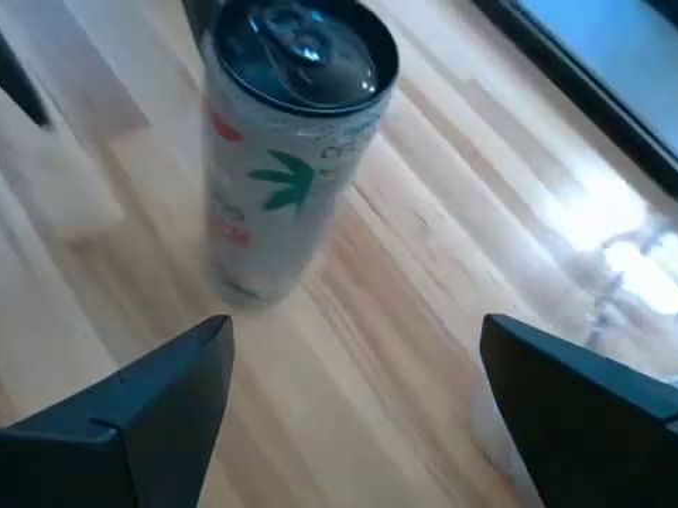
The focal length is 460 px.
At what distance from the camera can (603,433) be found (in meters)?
0.07

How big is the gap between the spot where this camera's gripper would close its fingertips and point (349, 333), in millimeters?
154

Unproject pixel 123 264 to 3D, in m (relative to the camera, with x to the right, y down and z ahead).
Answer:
(-0.116, 0.006, 0.242)

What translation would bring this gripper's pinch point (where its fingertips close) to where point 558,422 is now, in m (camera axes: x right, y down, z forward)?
(0.031, 0.010, -0.030)

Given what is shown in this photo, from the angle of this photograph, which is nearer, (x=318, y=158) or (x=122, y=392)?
(x=122, y=392)

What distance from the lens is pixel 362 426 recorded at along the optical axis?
24.1cm

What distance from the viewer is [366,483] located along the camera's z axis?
23.0 cm

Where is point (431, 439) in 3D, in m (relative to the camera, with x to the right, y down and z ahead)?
(0.049, 0.100, 0.248)

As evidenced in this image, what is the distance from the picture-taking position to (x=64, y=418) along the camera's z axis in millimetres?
59

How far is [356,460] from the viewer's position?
23.3 cm

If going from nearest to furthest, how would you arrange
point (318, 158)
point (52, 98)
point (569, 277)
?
1. point (318, 158)
2. point (52, 98)
3. point (569, 277)

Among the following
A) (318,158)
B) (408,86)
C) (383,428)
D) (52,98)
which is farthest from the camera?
(408,86)

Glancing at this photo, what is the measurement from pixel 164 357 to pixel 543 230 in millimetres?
310

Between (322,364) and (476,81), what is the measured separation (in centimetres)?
27.2

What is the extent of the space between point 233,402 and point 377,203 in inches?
6.04

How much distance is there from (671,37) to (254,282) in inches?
112.69

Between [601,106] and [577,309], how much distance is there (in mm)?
195

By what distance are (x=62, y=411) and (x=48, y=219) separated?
0.720 ft

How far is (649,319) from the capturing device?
32.3 cm

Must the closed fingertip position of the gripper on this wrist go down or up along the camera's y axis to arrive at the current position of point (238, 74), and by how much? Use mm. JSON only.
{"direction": "up", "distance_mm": 66}

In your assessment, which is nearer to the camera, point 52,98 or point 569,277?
point 52,98

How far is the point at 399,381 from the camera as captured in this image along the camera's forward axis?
257 mm

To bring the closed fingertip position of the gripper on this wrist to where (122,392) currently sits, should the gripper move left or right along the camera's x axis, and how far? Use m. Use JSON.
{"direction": "left", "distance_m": 0.038}

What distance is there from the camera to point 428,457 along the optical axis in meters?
0.24

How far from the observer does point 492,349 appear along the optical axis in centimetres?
10.3

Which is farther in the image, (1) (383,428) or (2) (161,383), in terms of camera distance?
(1) (383,428)

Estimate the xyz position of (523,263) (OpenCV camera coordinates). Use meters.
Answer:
(0.124, 0.006, 0.316)
